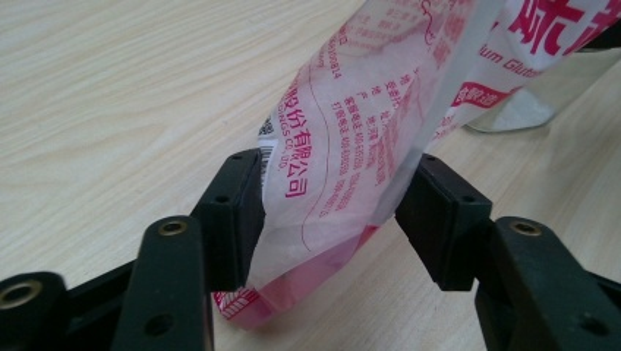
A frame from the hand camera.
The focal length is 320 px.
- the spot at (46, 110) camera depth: 17.6 centimeters
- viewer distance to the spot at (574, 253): 16.9 centimeters
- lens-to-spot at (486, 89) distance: 10.1 centimeters
